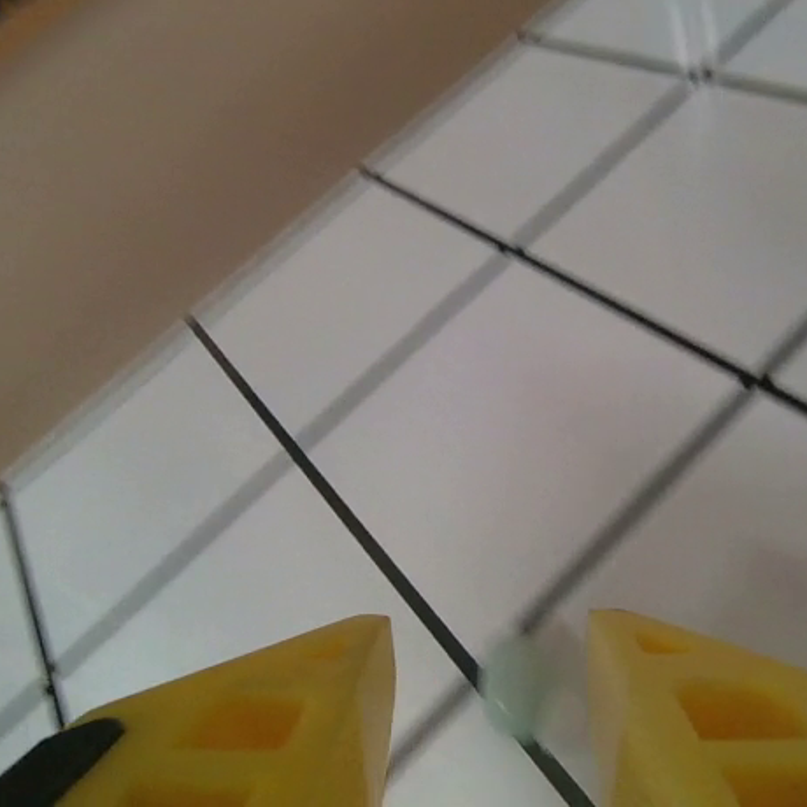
How far past the fingertips, in the pointing direction, is the earbud at (520, 685)?
[a] 68 millimeters
[b] 112 millimeters
[c] 26 millimeters
[d] 42 millimeters
-> [d] 42 millimeters
Sideways adjustment for the earbud at (520, 685)?
-> Right 8 millimeters
